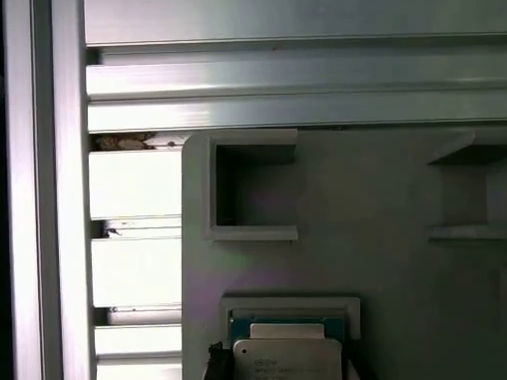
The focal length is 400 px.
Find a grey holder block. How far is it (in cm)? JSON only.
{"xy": [502, 176], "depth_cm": 16.2}
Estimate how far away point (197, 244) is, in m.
0.17
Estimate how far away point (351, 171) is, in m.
0.17
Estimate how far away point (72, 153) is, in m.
0.18
